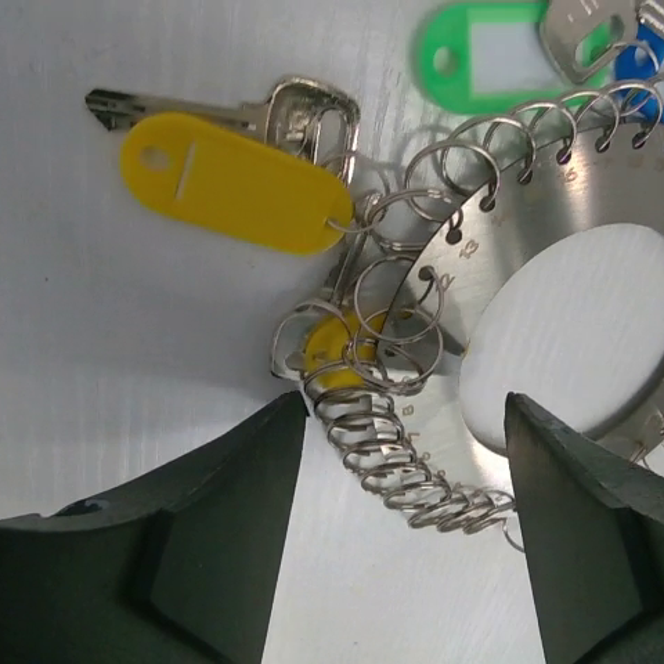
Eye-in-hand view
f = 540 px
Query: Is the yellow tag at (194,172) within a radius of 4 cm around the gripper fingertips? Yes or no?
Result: no
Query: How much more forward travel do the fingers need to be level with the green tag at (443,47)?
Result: about 3.9 cm
